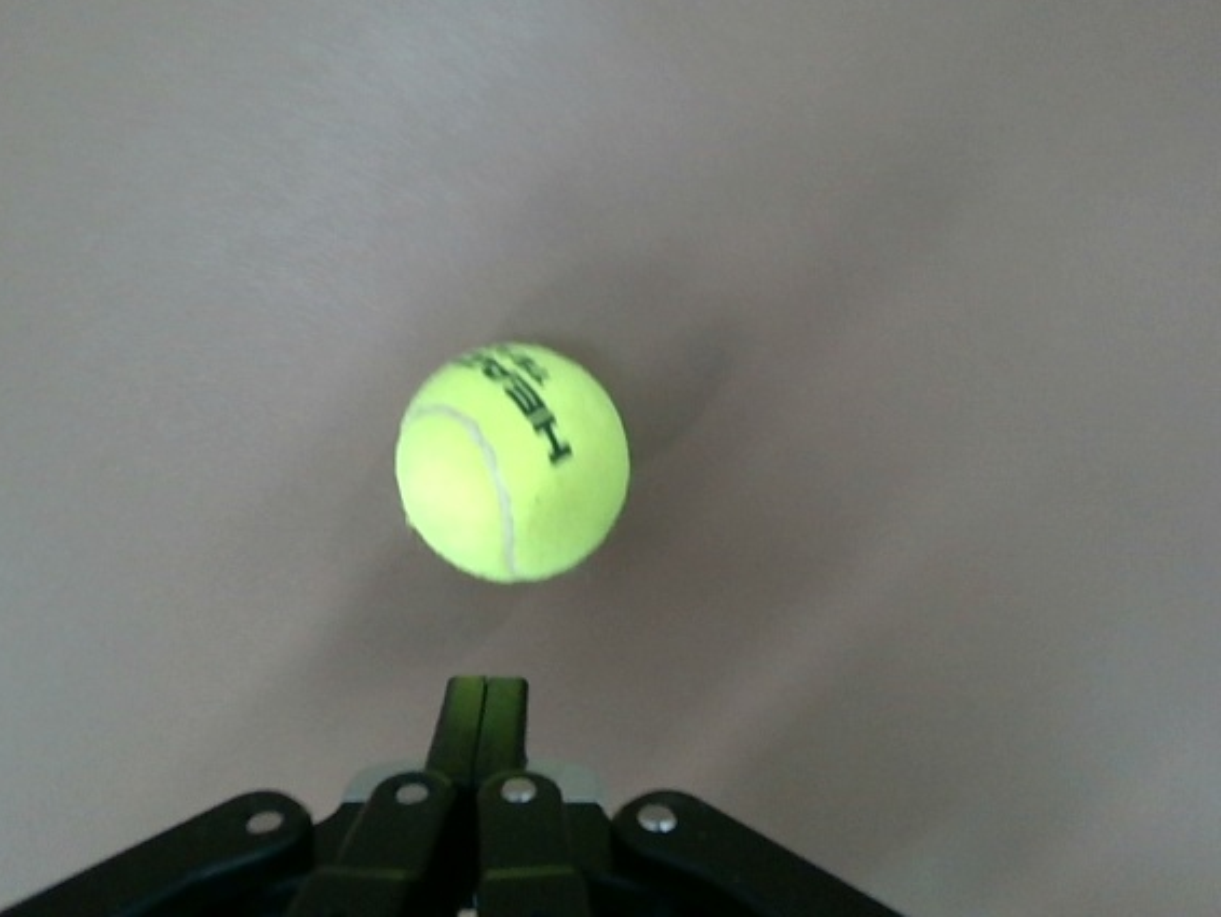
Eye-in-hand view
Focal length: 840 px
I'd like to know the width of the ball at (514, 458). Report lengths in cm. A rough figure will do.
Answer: 6 cm
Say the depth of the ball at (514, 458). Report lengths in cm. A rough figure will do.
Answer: 21 cm
